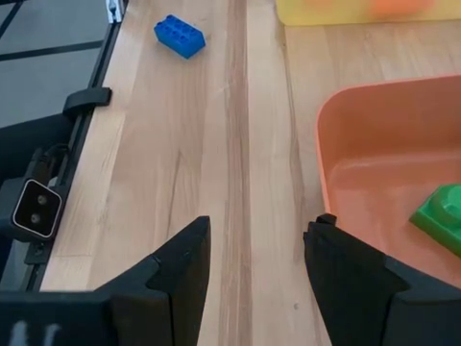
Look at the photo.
Which side of the image centre has room free of the orange tray seen at 412,135, right or left?

Left

In a top-bottom mirrored copy of this photo, which side shows the orange tray seen at 412,135, right or left?

Right

